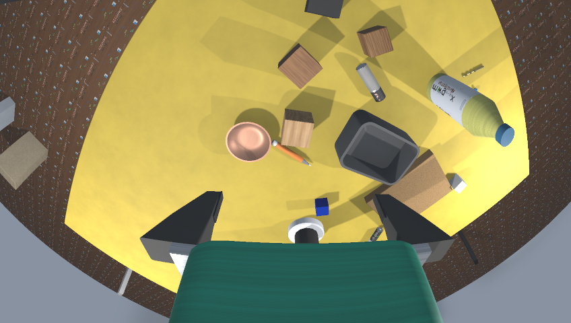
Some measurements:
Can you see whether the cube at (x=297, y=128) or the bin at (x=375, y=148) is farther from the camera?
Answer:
The bin
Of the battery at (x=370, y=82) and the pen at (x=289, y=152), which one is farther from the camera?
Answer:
The pen
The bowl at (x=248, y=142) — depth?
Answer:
Roughly 0.452 metres
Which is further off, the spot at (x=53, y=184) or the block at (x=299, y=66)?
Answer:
The spot at (x=53, y=184)
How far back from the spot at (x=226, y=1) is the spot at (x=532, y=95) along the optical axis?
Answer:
Roughly 0.891 metres
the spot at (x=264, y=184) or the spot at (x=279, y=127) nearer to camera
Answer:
The spot at (x=279, y=127)
